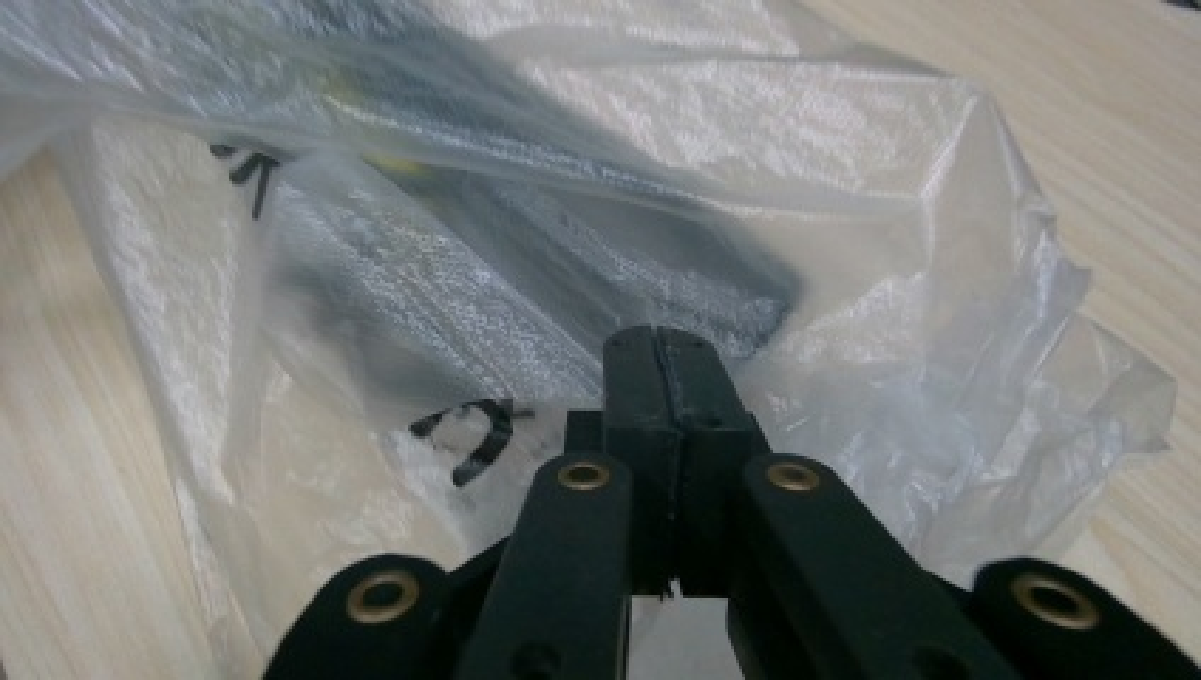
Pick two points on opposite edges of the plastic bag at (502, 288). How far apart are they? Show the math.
Actual size ≈ 31.8 cm
Edges: (135, 337), (1048, 216)
Size in the image = √((1048 − 135)² + (337 − 216)²) = 921 px
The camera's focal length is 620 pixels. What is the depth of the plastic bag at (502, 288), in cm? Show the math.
Depth = focal length × actual size / size in the image = 620 × 31.8 / 921 = 21.4 cm
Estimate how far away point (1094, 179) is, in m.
0.237
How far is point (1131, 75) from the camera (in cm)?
26.0
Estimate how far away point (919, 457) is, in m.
0.186
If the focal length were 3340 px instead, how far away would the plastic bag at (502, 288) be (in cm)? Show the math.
Depth = focal length × actual size / size in the image = 3340 × 31.8 / 921 = 115.3 cm
